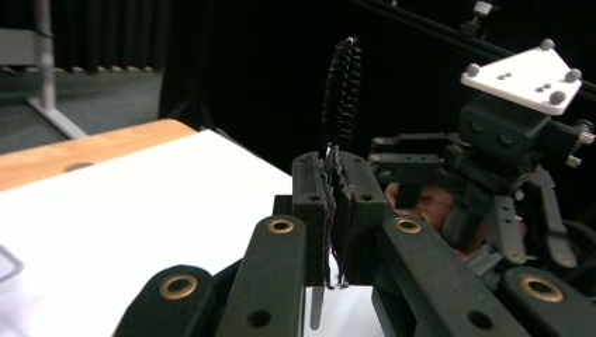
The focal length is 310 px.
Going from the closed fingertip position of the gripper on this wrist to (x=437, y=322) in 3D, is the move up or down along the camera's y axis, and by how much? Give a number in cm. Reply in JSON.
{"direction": "down", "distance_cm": 1.7}

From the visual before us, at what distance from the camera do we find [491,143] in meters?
0.189

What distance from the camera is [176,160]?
50.6 centimetres

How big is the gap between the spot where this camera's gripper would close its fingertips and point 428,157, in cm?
13.2

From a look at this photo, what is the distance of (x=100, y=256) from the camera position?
0.319 meters

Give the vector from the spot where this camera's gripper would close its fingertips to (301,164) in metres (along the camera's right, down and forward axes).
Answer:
(-0.008, -0.009, -0.008)

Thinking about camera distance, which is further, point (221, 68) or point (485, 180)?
point (221, 68)

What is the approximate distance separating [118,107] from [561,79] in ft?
6.746

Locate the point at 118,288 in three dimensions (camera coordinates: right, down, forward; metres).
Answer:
(-0.177, 0.118, 0.298)

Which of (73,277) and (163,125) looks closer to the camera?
(73,277)

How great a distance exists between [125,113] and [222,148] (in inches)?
58.73

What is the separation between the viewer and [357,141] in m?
1.201

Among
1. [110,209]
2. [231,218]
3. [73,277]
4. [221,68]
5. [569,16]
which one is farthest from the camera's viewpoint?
[221,68]

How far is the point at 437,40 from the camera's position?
3.174 feet

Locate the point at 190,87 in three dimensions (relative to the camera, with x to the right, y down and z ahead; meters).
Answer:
(-0.516, -0.389, 1.459)

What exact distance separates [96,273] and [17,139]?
4.721ft

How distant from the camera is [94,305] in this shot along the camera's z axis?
0.278 metres

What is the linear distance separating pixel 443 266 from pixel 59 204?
1.408 ft

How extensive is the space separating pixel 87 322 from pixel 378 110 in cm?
104.6

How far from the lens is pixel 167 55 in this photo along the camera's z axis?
54.15 inches

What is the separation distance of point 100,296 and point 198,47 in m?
1.293

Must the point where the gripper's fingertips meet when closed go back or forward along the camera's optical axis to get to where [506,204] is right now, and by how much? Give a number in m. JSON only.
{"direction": "forward", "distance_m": 0.063}

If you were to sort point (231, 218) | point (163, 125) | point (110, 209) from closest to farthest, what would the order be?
point (110, 209) < point (231, 218) < point (163, 125)

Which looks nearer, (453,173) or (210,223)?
(453,173)

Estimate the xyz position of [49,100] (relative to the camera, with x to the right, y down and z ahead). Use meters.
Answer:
(-1.188, -0.328, 1.448)

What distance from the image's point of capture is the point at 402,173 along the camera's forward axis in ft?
0.699

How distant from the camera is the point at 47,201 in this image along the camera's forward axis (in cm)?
35.4
